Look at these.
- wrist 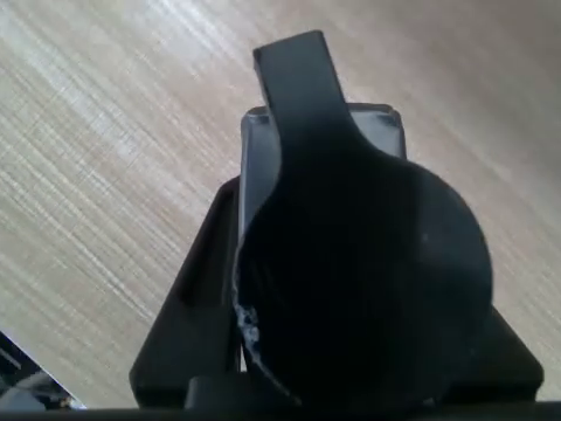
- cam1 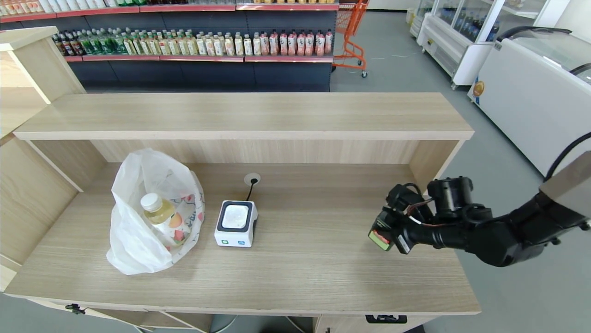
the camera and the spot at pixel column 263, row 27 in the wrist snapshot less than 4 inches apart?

Nope

